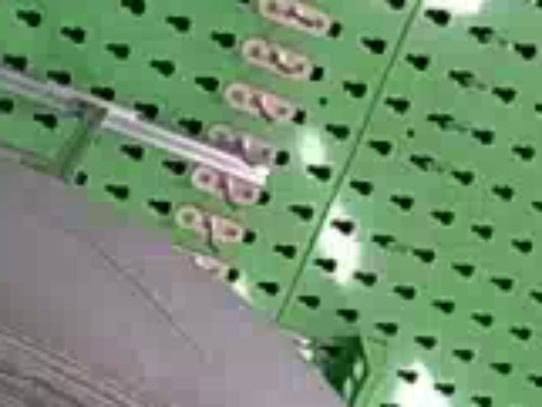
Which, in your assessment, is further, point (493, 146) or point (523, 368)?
point (523, 368)

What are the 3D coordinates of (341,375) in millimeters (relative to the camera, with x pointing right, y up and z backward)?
(79, -200, -881)

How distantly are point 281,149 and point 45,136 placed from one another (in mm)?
258

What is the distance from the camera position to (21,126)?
763 millimetres

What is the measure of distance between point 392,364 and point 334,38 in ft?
1.301

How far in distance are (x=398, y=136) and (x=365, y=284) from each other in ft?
0.584

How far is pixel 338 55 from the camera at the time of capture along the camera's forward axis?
2.518 feet

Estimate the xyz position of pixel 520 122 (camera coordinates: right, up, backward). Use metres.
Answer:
(0.264, 0.088, -0.812)

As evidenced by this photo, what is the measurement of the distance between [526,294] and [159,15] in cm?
52.6

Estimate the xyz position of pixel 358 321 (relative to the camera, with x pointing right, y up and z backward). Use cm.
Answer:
(9.8, -13.6, -87.9)

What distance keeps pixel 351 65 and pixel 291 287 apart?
0.864 feet

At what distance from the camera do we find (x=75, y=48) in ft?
2.423

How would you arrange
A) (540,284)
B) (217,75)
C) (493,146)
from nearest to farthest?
(217,75), (493,146), (540,284)

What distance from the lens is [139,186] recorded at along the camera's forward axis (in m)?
0.797

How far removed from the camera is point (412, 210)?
0.836 meters

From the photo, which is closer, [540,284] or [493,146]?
[493,146]

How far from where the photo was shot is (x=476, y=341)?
0.900 m

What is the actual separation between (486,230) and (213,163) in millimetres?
324

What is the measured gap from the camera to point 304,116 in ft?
2.587

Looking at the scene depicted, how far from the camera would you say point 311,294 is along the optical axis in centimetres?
86.1

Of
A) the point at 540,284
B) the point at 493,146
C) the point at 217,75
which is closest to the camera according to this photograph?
the point at 217,75

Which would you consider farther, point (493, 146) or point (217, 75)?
point (493, 146)

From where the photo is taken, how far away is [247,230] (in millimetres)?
826
